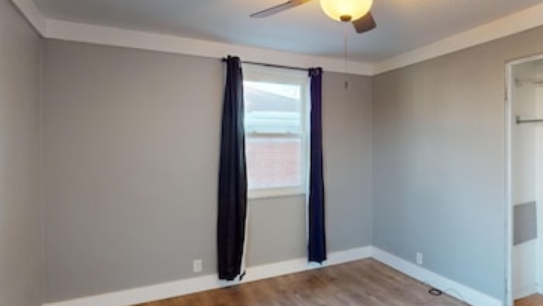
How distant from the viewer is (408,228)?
13.0ft

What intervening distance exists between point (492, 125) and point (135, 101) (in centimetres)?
316

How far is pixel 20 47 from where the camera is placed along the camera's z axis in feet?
9.54

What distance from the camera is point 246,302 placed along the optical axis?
3.49 m

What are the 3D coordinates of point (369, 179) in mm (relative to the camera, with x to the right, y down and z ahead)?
(1287, 342, 4653)

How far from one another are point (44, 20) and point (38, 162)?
1.13m

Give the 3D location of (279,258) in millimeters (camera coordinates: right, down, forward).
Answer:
(124, 1199, 4181)

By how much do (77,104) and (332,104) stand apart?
2.54m

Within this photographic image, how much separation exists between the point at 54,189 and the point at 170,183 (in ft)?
2.94

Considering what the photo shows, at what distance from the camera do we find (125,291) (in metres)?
3.59

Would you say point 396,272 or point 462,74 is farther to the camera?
point 396,272

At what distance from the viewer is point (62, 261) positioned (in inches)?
135

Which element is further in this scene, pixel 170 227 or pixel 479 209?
pixel 170 227

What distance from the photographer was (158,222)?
372cm

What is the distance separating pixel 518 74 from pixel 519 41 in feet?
1.75

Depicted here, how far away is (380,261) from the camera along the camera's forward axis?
440cm

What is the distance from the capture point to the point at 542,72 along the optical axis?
3.21 metres

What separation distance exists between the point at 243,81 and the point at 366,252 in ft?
8.39

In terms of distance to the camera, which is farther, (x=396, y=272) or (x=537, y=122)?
(x=396, y=272)

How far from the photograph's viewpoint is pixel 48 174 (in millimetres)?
3429

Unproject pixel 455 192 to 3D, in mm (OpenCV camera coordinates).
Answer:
(1775, 381, 3344)

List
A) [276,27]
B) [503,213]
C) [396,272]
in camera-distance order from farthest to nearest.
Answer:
1. [396,272]
2. [276,27]
3. [503,213]

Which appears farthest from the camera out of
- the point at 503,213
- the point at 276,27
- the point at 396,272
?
the point at 396,272
